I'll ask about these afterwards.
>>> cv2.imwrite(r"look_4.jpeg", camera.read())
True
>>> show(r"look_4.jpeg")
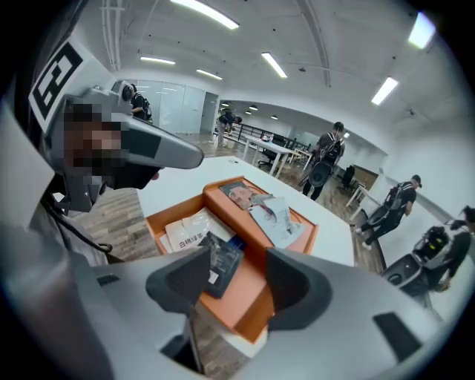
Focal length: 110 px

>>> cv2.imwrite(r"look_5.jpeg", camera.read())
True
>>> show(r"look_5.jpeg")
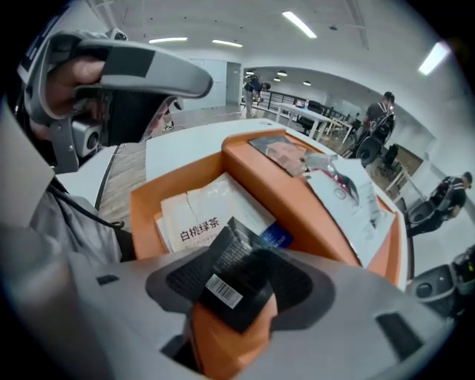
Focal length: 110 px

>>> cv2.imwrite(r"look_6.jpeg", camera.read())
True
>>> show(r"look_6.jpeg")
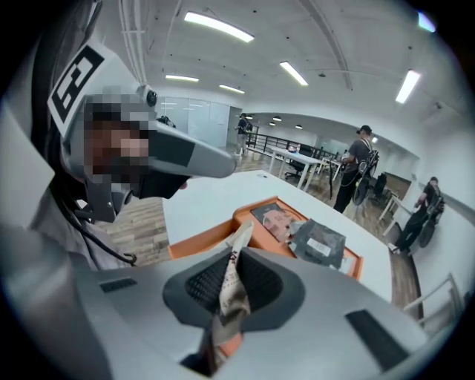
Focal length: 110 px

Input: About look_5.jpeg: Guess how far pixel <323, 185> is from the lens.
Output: 0.09 metres
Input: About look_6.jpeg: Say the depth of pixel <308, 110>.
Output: 3.17 metres
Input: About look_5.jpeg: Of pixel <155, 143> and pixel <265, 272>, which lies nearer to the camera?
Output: pixel <265, 272>
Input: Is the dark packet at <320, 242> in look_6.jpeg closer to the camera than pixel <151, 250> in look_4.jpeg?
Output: yes
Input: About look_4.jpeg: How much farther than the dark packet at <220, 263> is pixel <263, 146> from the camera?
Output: 1.95 metres
